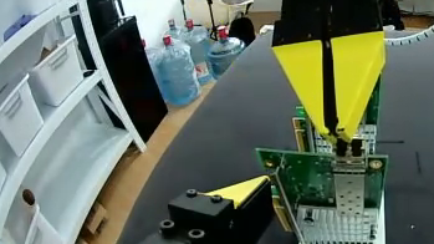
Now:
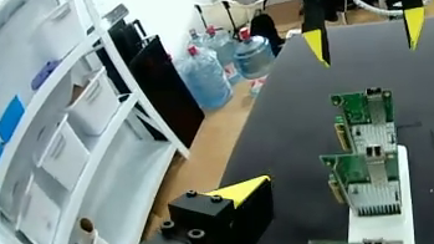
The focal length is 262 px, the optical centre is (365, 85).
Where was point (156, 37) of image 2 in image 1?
[133, 18]
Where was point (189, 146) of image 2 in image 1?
[146, 140]
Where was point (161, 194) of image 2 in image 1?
[109, 184]
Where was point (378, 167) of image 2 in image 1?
[353, 179]
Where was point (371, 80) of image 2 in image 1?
hidden
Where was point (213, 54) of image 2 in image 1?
[187, 48]
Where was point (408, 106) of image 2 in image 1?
[392, 121]
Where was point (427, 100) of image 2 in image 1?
[412, 115]
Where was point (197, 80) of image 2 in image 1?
[166, 72]
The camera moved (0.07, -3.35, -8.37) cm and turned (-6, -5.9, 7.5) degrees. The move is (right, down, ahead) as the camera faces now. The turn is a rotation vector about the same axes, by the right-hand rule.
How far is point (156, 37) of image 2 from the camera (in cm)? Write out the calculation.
Same point in image 1: (133, 18)
Lens distortion: too large to triangulate
Depth ~ 122.8 cm
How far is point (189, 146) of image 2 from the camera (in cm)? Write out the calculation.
Same point in image 1: (146, 140)
Lens distortion: too large to triangulate
Depth ~ 144.8 cm
